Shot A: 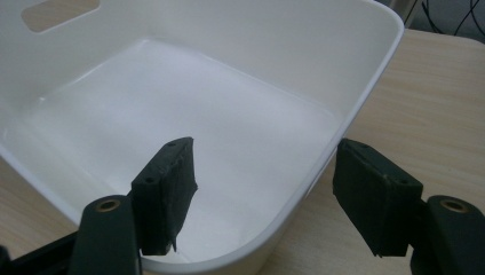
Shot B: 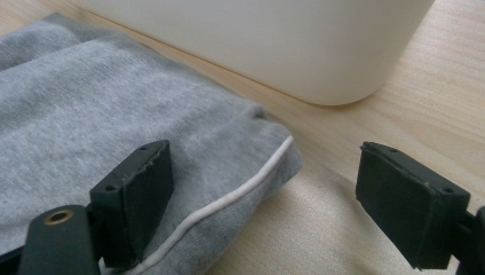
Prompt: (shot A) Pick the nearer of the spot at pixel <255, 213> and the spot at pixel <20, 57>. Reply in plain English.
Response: The closer one is the spot at pixel <255, 213>.

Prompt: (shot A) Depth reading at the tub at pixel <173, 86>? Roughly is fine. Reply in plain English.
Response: Approximately 26 cm.

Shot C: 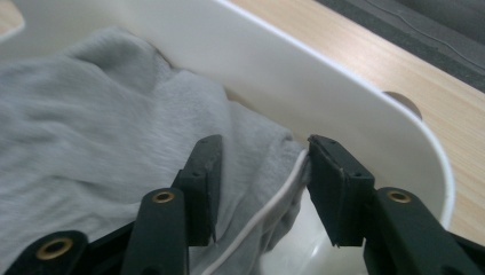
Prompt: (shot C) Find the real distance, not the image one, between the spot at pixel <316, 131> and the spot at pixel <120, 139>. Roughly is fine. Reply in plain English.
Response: The distance is about 13 cm.

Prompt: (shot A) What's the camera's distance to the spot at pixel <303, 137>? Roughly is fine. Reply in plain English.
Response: Close to 22 cm.

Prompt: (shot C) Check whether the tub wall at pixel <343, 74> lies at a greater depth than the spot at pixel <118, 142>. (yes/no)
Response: no

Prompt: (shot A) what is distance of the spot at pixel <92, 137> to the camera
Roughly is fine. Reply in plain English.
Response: Somewhere near 22 cm.

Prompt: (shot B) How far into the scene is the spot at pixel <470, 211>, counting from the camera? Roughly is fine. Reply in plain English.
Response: Its depth is about 10 cm.

